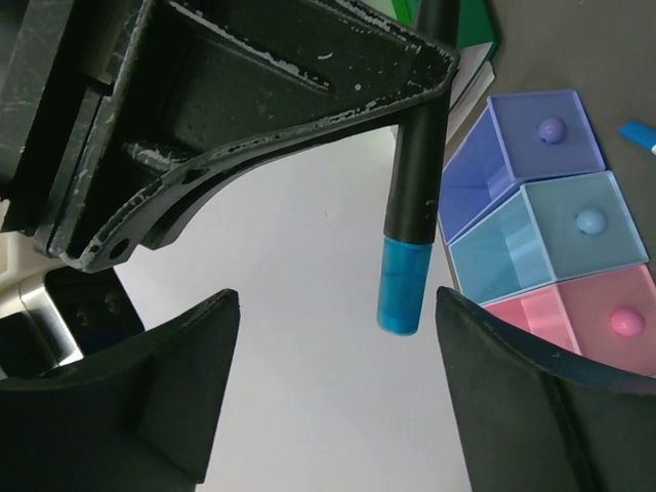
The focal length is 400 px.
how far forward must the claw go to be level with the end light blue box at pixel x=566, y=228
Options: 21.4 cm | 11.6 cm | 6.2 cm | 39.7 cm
11.6 cm
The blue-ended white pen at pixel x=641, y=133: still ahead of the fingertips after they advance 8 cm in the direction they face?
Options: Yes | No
Yes
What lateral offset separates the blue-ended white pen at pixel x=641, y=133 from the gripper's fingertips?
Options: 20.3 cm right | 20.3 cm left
20.3 cm right
